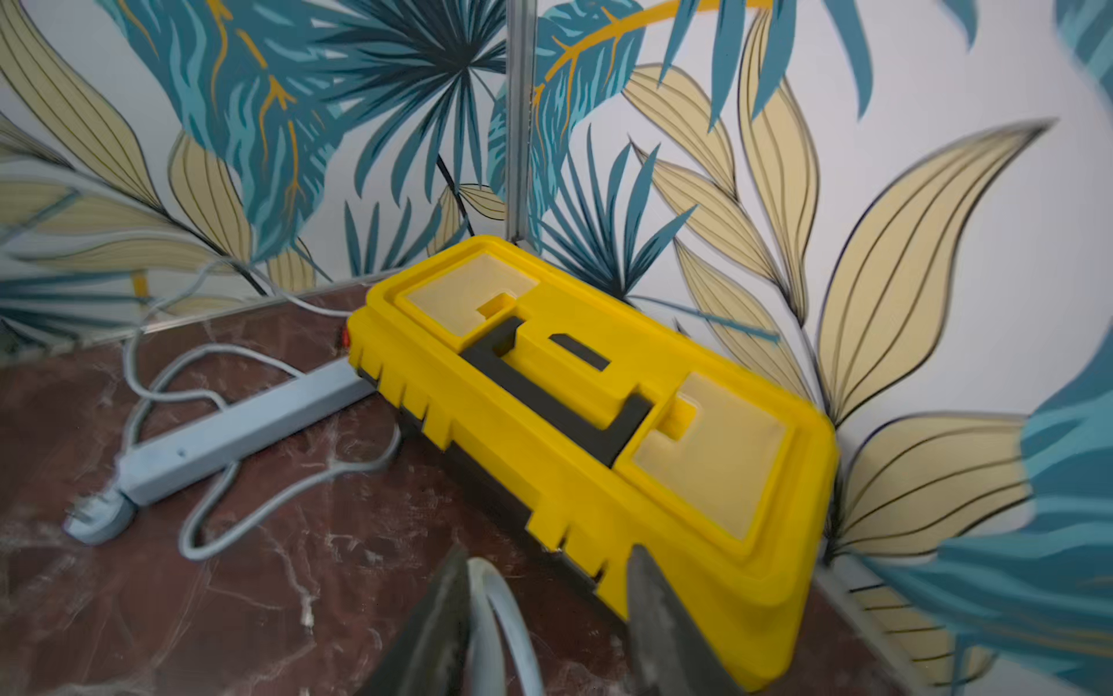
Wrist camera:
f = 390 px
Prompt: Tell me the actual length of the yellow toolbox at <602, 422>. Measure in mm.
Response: roughly 335 millimeters

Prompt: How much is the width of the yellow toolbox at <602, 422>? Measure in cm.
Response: roughly 17.2 centimeters

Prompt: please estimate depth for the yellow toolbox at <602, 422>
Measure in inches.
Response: roughly 10.4 inches

